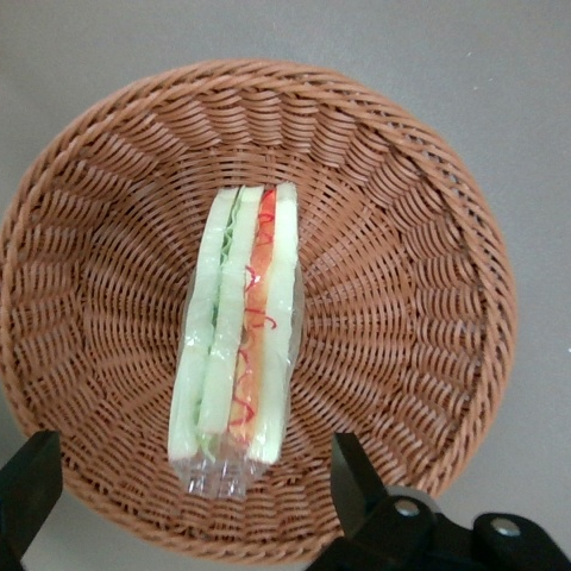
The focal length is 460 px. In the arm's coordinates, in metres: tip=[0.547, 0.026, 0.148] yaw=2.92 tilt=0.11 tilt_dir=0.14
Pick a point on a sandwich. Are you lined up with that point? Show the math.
Sandwich: at (238, 320)
Where the gripper would land: (210, 405)
Gap right in the picture: about 0.009 m
Gap up in the picture: about 0.028 m
Picture right, in the arm's axes = (cos(yaw), sin(yaw)) = (cos(2.92), sin(2.92)) = (-0.976, 0.220)
Picture up, in the arm's axes = (-sin(yaw), cos(yaw)) = (-0.220, -0.976)
Move = gap right * picture right + gap up * picture up = 0.009 * (-0.976, 0.220) + 0.028 * (-0.220, -0.976) = (-0.015, -0.025) m
Goal = tip + move = (0.547, 0.026) + (-0.015, -0.025) = (0.532, 0.001) m
Length of the move = sqrt((-0.015)^2 + (-0.025)^2) = 0.029 m
Lined up (within 0.02 m)? 0.029 >= 0.02, so no
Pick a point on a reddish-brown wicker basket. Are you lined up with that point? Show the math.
Reddish-brown wicker basket: at (88, 262)
Where the gripper would land: (210, 405)
Gap right in the picture: about -0.096 m
Gap up in the picture: about 0.043 m
Picture right, in the arm's axes = (cos(yaw), sin(yaw)) = (cos(2.92), sin(2.92)) = (-0.976, 0.220)
Picture up, in the arm's axes = (-sin(yaw), cos(yaw)) = (-0.220, -0.976)
Move = gap right * picture right + gap up * picture up = -0.096 * (-0.976, 0.220) + 0.043 * (-0.220, -0.976) = (0.084, -0.063) m
Goal = tip + move = (0.547, 0.026) + (0.084, -0.063) = (0.631, -0.037) m
Length of the move = sqrt(0.084^2 + (-0.063)^2) = 0.105 m
Lined up (within 0.02 m)? 0.105 >= 0.02, so no
